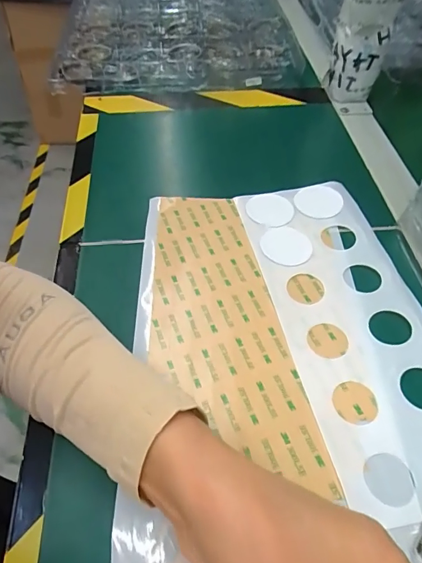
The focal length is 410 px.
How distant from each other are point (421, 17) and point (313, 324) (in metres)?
0.552

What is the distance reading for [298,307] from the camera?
320 mm

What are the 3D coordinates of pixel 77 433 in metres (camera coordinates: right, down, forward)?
(-0.070, 0.079, 0.212)

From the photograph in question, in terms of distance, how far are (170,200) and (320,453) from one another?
0.246 m

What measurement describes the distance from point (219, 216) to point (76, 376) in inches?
8.51

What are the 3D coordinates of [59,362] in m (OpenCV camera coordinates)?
(-0.082, 0.044, 0.218)

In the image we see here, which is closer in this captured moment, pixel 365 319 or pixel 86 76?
pixel 365 319

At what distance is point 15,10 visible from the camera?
4.665ft

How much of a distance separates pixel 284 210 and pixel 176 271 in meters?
0.124

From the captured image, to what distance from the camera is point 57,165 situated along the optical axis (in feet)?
5.411

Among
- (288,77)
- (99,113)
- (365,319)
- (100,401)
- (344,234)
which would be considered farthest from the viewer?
(288,77)

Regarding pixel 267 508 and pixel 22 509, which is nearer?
pixel 267 508

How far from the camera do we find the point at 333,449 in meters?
0.256

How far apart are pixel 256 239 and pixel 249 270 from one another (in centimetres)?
3.5

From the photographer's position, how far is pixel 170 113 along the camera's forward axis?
0.496 metres

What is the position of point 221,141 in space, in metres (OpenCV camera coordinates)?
(0.012, -0.172, 0.505)

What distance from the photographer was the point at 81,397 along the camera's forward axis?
20.7cm

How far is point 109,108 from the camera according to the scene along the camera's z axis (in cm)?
50.6

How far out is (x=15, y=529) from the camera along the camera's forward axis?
8.70 inches

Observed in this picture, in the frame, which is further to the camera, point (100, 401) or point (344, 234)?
point (344, 234)

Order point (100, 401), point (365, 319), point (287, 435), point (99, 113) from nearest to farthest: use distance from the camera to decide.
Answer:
point (100, 401), point (287, 435), point (365, 319), point (99, 113)

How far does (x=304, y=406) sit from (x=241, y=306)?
86 millimetres

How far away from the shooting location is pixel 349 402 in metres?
0.274
